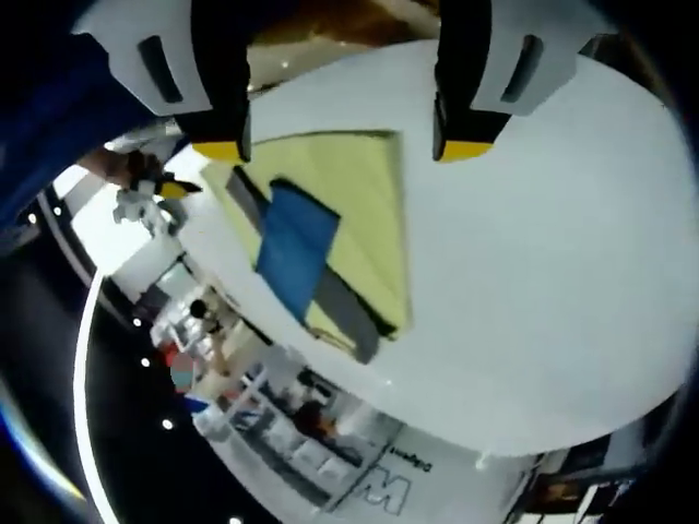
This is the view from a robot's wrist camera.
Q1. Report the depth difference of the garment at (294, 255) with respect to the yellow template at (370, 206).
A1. 136 mm

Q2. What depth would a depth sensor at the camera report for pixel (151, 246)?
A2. 4124 mm

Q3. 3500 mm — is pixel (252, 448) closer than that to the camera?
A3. Yes

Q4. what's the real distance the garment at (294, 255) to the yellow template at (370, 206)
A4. 167 mm

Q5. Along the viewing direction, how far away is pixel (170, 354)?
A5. 3737 mm

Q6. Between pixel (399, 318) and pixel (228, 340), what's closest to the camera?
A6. Pixel (399, 318)

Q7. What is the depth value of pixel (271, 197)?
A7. 260 mm

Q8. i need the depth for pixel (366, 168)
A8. 159 mm

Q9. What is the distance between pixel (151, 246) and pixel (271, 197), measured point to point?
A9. 5932 mm

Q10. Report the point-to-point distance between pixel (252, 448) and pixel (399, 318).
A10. 2652 mm

